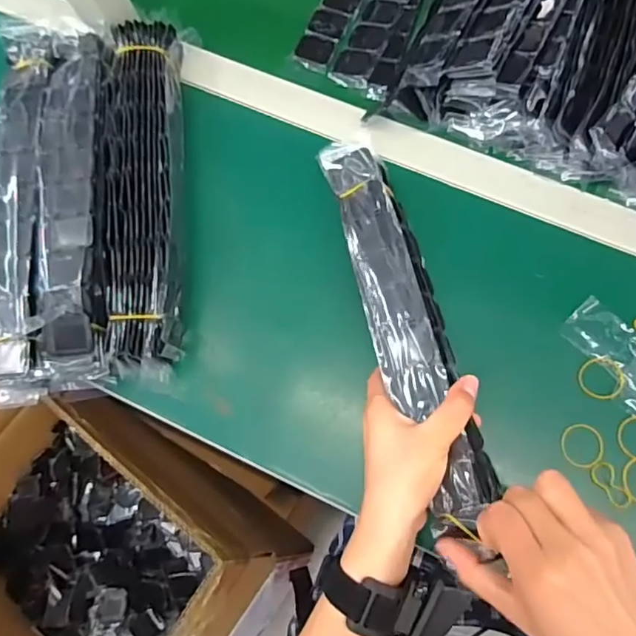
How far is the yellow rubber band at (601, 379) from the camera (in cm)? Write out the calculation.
Opposite edges: (576, 380), (625, 380)
Actual size ≈ 4.0 cm
Apparent size = 625 - 576 = 49 px
Focal length ≈ 540 px
Distance from the camera = focal length * actual size / apparent size = 540 * 4.0 / 49 = 44.1 cm
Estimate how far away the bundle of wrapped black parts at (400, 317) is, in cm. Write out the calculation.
Opposite edges: (339, 144), (475, 538)
Actual size ≈ 31.7 cm
Apparent size = sqrt((475 - 339)^2 + (538 - 144)^2) = 417 px
Distance from the camera = focal length * actual size / apparent size = 540 * 31.7 / 417 = 41.1 cm
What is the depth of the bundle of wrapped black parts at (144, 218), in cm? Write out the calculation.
Opposite edges: (144, 20), (144, 367)
Actual size ≈ 31.3 cm
Apparent size = 367 - 20 = 347 px
Distance from the camera = focal length * actual size / apparent size = 540 * 31.3 / 347 = 48.7 cm
